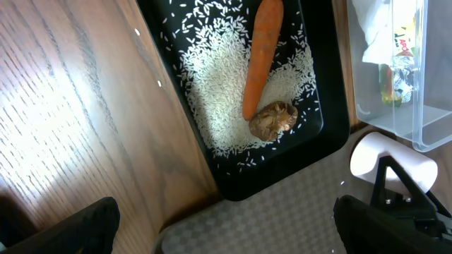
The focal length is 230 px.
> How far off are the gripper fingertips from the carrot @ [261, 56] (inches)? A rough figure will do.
The fingertips are 8in from the carrot @ [261, 56].
